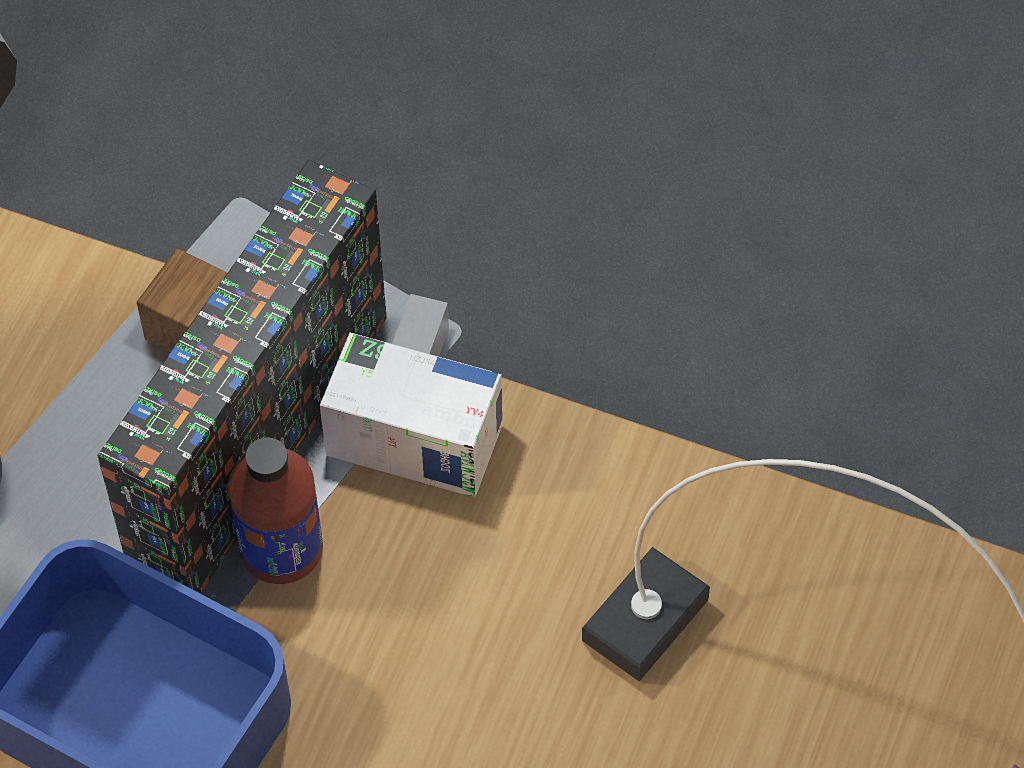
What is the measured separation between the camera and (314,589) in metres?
2.231

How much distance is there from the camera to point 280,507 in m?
2.142

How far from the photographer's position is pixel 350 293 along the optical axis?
88.33 inches

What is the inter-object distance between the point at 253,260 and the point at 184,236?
4.097 ft

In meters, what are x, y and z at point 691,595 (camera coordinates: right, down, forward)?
(0.134, 0.158, 2.196)

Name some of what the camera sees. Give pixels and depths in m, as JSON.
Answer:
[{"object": "bottle", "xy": [275, 513], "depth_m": 2.143}]

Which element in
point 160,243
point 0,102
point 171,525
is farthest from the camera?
point 160,243

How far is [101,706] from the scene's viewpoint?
2179mm

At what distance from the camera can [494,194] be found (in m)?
3.421

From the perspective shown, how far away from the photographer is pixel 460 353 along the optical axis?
3312mm

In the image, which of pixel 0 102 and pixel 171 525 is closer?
pixel 0 102

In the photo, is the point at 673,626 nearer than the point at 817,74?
Yes

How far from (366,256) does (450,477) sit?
180 mm

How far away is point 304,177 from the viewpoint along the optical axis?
2200 millimetres

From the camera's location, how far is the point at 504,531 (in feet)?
7.399

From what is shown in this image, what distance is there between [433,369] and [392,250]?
1.160 metres

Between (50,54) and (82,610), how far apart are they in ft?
4.741

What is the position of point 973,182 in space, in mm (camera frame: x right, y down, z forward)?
(536, -234, 3424)
